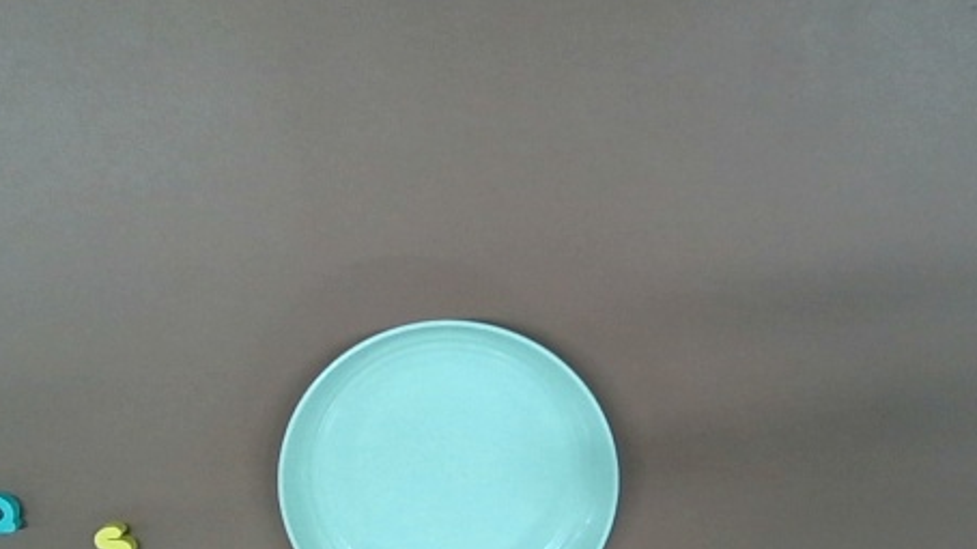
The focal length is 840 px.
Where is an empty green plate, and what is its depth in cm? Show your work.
Position in the image: (448, 476)
Edges: (276, 481), (618, 481)
Size in pixels = 618 - 276 = 342 px
Real size ≈ 19.9 cm
Depth = focal length × real size / size in pixels = 840 × 19.9 / 342 = 48.9 cm
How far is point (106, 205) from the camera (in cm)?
46.4
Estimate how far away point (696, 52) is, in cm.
44.9
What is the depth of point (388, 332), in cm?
45.9
